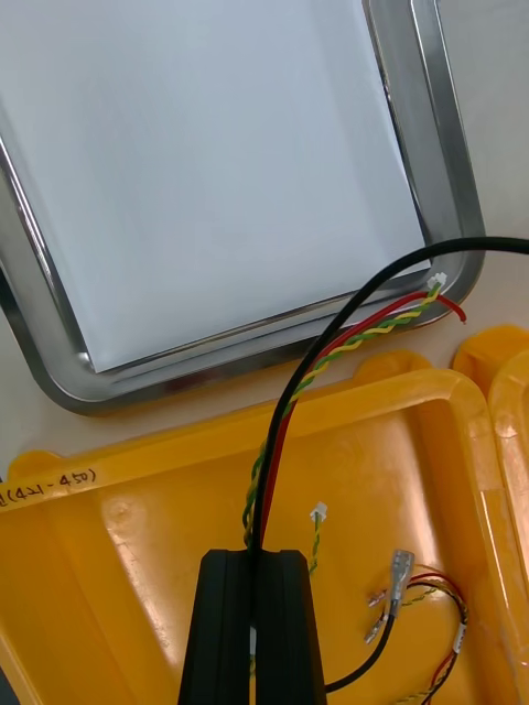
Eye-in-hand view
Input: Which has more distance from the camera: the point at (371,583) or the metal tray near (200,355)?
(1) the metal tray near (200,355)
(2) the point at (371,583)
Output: 2
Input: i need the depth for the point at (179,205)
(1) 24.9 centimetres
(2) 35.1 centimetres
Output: 1
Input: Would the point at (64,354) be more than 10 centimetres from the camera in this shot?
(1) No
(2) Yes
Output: 2
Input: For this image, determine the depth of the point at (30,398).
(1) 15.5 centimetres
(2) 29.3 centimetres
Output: 2
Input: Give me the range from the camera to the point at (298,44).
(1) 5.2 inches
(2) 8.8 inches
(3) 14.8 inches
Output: 2
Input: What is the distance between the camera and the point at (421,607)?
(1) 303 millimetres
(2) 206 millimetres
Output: 1
